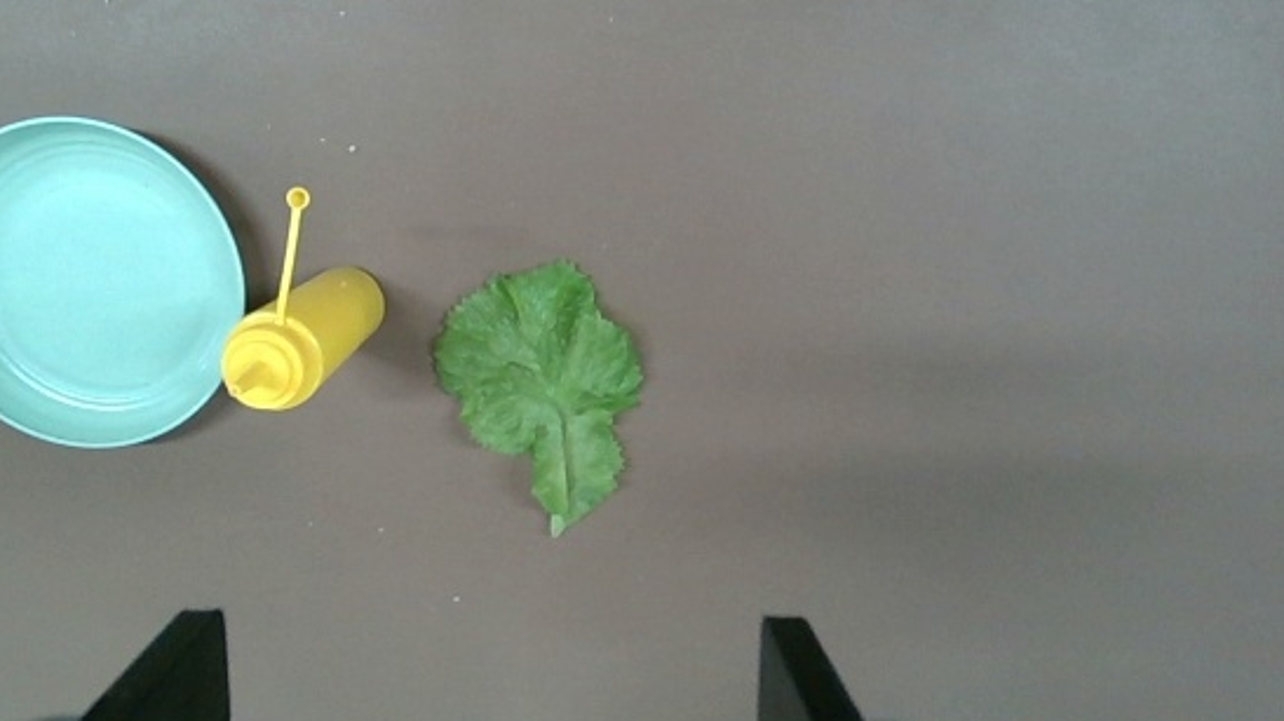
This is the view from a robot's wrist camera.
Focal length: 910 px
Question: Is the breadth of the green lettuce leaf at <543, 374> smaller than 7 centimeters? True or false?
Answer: False.

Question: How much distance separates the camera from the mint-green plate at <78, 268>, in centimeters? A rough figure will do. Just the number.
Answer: 55

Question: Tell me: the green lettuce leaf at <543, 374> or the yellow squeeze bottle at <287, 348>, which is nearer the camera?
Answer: yellow squeeze bottle

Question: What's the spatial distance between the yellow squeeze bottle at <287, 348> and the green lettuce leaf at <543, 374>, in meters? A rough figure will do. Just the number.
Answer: 0.18

